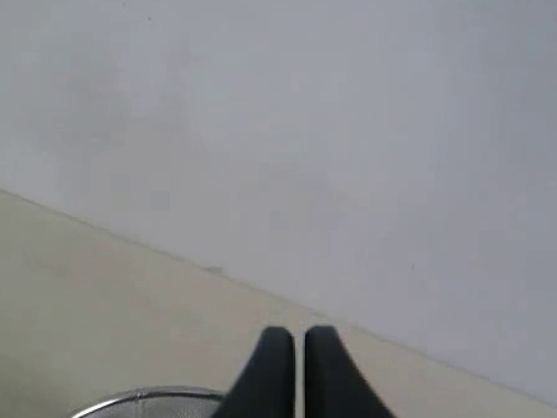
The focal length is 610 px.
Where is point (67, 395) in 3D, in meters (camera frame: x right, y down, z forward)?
(-0.150, 0.133, 0.450)

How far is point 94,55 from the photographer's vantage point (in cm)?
60.3

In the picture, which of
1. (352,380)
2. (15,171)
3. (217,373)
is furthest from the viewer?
(15,171)

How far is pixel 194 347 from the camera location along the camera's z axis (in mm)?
533

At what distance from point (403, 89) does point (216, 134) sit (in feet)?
0.609

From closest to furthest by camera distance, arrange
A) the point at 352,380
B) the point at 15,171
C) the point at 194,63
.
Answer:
the point at 352,380 < the point at 194,63 < the point at 15,171

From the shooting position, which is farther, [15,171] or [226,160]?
[15,171]

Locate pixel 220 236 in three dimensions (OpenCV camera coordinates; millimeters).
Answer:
(-61, 28, 639)

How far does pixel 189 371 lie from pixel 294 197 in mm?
192

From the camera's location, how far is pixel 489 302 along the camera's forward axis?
22.65 inches

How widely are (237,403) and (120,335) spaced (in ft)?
1.514

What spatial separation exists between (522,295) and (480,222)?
8.3 cm

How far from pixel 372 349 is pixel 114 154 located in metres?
0.329

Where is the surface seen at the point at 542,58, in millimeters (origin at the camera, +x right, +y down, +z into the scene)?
(211, -120, 480)

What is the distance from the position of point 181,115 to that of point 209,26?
0.091 m

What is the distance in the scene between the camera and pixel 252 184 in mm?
604

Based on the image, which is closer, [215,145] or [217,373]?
[217,373]

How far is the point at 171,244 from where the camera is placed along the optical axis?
2.173 feet

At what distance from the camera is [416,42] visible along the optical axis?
50.6 cm

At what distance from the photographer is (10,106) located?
65.7 cm

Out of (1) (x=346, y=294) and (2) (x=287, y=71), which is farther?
(1) (x=346, y=294)

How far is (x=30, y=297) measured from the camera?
536 mm

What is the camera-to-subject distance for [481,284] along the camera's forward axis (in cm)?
57.1
